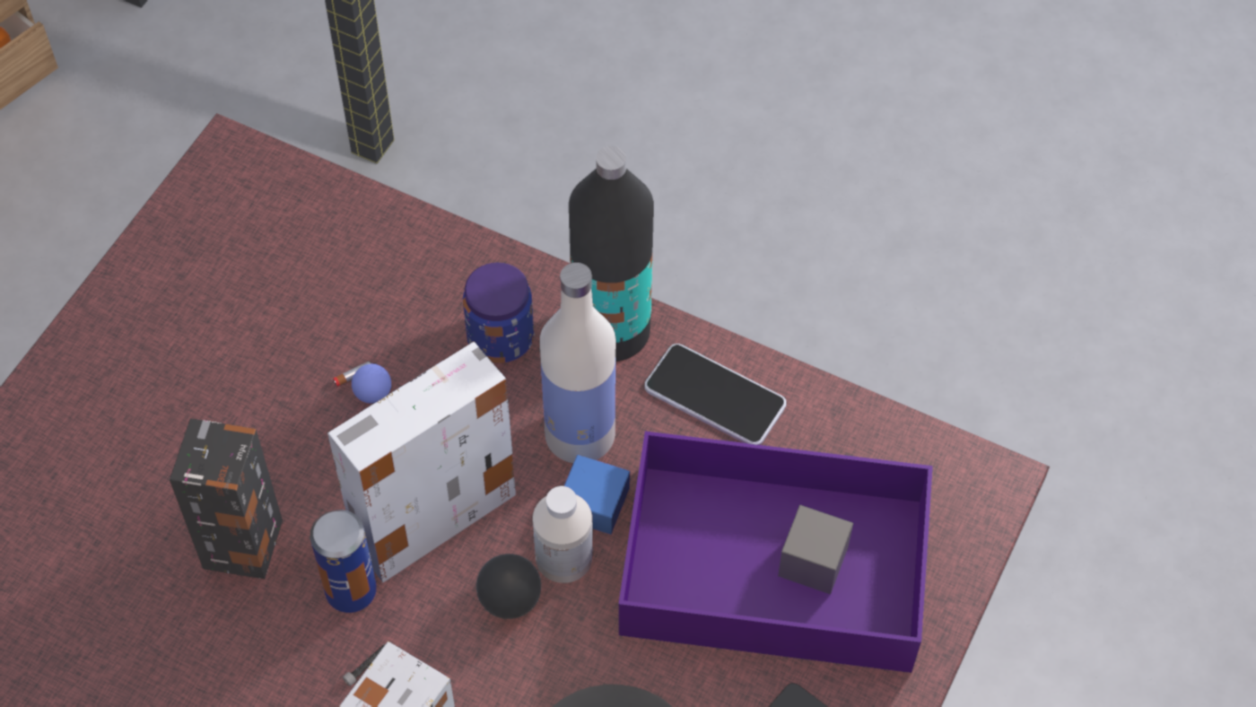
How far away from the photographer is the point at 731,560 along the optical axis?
213.5 centimetres

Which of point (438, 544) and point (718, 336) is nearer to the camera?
point (438, 544)

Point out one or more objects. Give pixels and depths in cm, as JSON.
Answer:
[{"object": "bolt", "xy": [361, 668], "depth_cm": 206.1}, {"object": "jar", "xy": [499, 311], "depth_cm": 218.5}]

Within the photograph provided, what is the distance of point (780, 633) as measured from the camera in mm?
2036

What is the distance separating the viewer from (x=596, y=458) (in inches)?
86.58

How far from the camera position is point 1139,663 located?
10.183 feet

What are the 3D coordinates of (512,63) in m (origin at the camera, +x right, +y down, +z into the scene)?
(-0.210, -0.529, 3.730)

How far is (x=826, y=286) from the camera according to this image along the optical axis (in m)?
3.470

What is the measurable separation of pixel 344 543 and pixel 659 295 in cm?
152.6

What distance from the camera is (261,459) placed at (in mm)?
2035

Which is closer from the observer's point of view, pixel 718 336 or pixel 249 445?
pixel 249 445

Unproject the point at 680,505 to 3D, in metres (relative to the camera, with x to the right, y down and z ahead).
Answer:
(0.056, 0.161, 2.169)

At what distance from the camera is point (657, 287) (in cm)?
346.7

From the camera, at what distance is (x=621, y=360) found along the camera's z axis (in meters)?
2.267

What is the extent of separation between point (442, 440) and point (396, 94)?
1806 mm

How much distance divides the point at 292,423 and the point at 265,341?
0.113m

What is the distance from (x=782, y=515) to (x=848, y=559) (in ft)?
0.276

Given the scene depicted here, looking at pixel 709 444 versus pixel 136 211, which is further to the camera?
pixel 136 211
